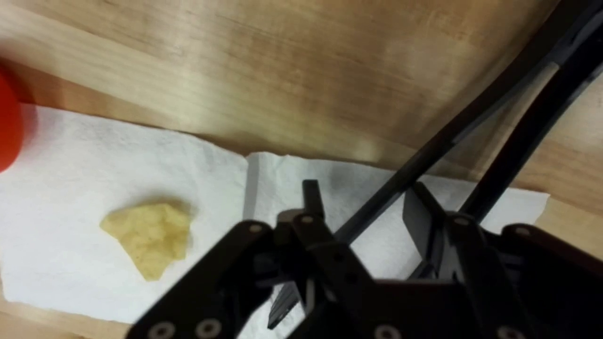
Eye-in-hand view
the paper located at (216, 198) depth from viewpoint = 19.1 centimetres
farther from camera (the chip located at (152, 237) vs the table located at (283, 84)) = the chip
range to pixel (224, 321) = 8.1 centimetres
